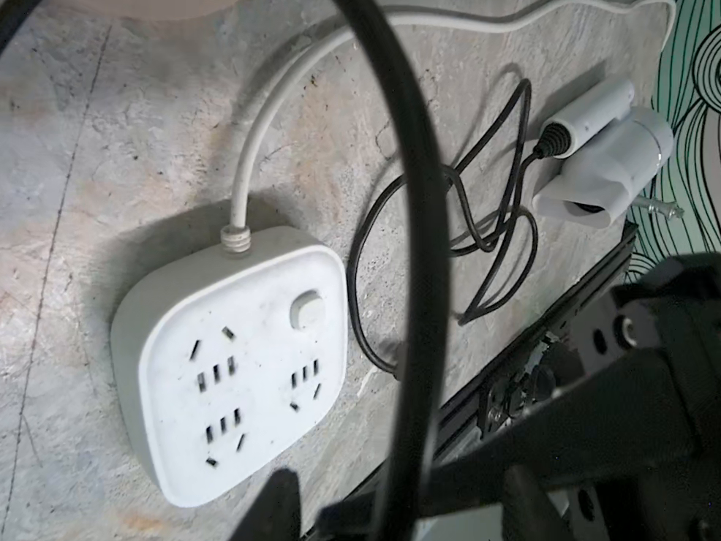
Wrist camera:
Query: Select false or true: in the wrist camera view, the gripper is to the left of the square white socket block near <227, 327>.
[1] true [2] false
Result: [2] false
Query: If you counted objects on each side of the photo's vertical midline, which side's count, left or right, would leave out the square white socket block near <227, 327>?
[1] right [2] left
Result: [1] right
